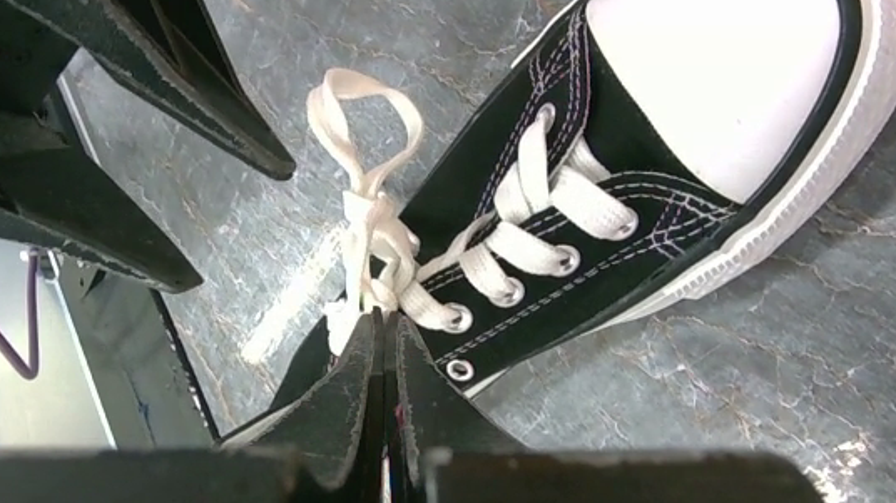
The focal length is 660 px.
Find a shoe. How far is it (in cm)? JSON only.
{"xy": [697, 101], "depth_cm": 14.8}
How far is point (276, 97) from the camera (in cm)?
33.1
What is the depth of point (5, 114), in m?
0.196
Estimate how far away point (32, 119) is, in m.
0.204
